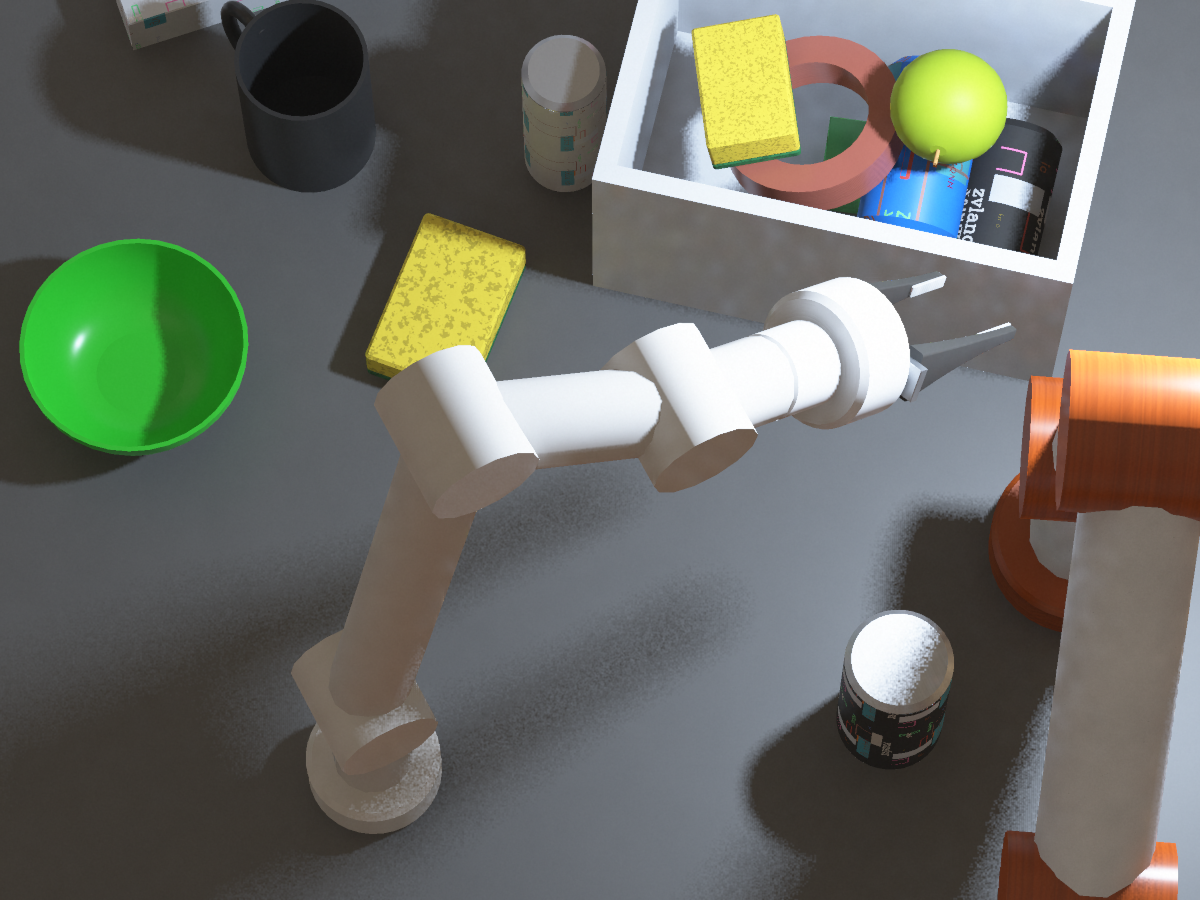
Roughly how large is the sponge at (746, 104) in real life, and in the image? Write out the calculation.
Actual span ≈ 9.1 cm
Edge pixels: (735, 21), (755, 162)
Span in pixels = sqrt((755 - 735)^2 + (162 - 21)^2) = 142 px
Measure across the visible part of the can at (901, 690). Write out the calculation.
Actual span ≈ 6.5 cm
Edge pixels: (841, 679), (947, 700)
Span in pixels = sqrt((947 - 841)^2 + (700 - 679)^2) = 108 px
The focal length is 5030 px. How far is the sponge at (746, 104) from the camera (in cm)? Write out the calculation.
Depth = focal length * actual span / span in pixels = 5030 * 9.1 / 142 = 322.3 cm
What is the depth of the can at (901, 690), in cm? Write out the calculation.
Depth = focal length * actual span / span in pixels = 5030 * 6.5 / 108 = 302.7 cm
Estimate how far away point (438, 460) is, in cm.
262.7
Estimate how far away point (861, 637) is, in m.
3.020
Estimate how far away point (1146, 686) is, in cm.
267.0
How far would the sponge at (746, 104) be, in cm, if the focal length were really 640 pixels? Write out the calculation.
Depth = focal length * actual span / span in pixels = 640 * 9.1 / 142 = 41.0 cm
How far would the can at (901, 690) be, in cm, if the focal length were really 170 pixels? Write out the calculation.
Depth = focal length * actual span / span in pixels = 170 * 6.5 / 108 = 10.2 cm
